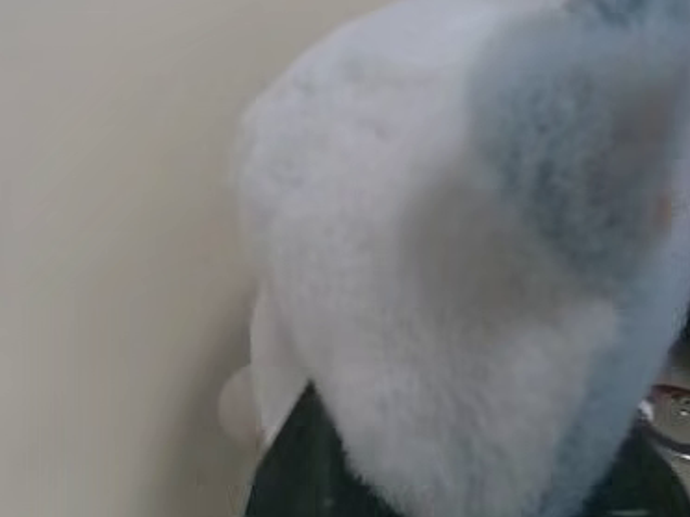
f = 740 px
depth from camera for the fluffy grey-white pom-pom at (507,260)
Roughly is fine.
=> 58 mm
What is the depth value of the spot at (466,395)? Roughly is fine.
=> 57 mm
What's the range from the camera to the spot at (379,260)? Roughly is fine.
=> 63 mm
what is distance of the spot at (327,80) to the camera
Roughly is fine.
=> 82 mm
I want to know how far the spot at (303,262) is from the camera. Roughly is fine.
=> 69 mm
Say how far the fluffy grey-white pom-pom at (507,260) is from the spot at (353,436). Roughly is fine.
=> 20 mm
